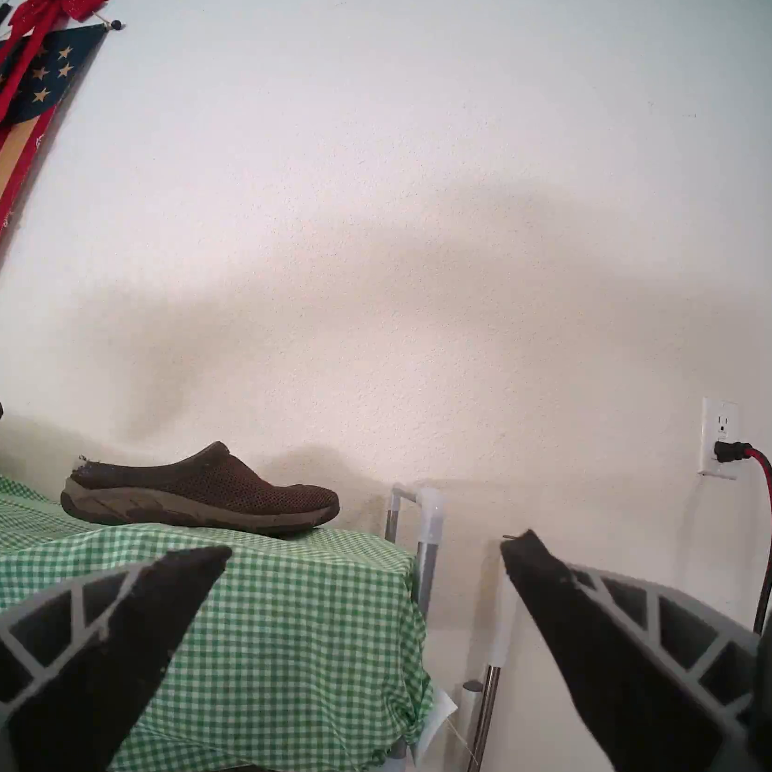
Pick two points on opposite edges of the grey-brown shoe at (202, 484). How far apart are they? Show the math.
True size ~ 24.9 cm
Endpoints: (70, 476), (335, 494)
Apparent size = sqrt((335 - 70)**2 + (494 - 476)**2) = 266 px
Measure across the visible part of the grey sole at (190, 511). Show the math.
True size ~ 22.9 cm
Endpoints: (60, 499), (318, 524)
Apparent size = sqrt((318 - 60)**2 + (524 - 499)**2) = 259 px
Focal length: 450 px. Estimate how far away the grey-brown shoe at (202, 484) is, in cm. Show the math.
Distance = focal length * true size / apparent size = 450 * 24.9 / 266 = 42.1 cm
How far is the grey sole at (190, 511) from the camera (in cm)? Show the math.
Distance = focal length * true size / apparent size = 450 * 22.9 / 259 = 39.8 cm
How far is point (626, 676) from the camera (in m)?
0.071
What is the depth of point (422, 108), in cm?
66.8
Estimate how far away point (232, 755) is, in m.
0.236
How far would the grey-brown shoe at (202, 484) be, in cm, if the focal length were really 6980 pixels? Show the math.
Distance = focal length * true size / apparent size = 6980 * 24.9 / 266 = 653.4 cm
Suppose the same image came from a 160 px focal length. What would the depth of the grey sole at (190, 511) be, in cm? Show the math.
Distance = focal length * true size / apparent size = 160 * 22.9 / 259 = 14.1 cm
